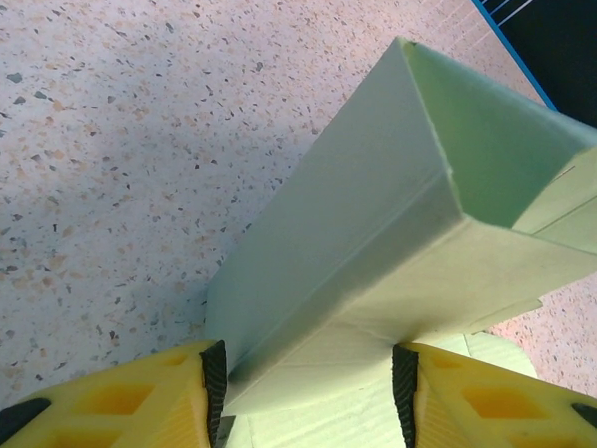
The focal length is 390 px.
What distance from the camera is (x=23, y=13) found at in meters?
0.141

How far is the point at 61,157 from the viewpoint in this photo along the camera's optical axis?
0.426 feet

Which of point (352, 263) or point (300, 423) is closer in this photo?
point (352, 263)

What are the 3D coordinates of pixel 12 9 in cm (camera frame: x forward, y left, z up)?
(13.9, 10.3, 7.7)

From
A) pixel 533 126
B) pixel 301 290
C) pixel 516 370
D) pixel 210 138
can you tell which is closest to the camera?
pixel 533 126

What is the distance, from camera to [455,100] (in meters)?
0.067

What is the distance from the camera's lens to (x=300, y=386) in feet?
0.371

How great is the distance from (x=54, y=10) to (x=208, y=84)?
2.48 inches

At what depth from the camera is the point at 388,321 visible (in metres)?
0.081

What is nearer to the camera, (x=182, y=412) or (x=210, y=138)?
(x=182, y=412)

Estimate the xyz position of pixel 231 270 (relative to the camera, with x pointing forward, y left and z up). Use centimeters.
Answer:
(12.5, 2.1, -1.5)

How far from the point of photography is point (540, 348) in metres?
0.257

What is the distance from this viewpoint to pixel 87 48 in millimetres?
150

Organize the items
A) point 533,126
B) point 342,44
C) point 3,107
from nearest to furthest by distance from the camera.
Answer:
point 533,126 → point 3,107 → point 342,44

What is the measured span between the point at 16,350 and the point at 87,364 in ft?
0.059

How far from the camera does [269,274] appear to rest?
0.099m

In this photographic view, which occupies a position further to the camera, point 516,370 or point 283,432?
point 516,370

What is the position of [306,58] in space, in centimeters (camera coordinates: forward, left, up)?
(22.8, -0.5, 9.8)

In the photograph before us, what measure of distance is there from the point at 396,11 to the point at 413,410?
1.099 ft

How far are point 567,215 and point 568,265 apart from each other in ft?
0.059

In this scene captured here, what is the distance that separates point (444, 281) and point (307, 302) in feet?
0.086

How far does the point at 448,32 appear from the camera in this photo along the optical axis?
37.8 centimetres

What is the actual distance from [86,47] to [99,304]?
0.100 meters
